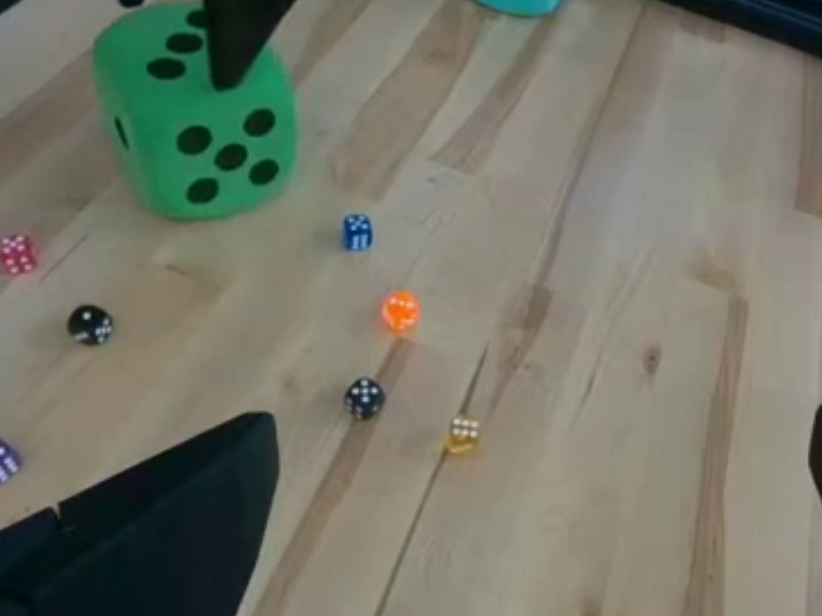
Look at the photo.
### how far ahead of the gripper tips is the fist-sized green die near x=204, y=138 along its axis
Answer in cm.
25.8cm

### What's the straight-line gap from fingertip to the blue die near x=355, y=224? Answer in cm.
30.6cm

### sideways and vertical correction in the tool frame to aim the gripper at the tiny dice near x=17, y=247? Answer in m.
left: 0.234m / down: 0.033m

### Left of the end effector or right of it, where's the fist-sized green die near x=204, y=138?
left

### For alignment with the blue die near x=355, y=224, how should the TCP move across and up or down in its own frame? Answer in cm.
left: 8.3cm / down: 3.4cm

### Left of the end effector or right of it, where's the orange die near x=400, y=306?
left

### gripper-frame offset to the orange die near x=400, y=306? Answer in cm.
left: 5.6cm / down: 6.7cm / forward: 25.3cm

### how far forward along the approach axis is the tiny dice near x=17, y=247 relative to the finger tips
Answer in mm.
242mm

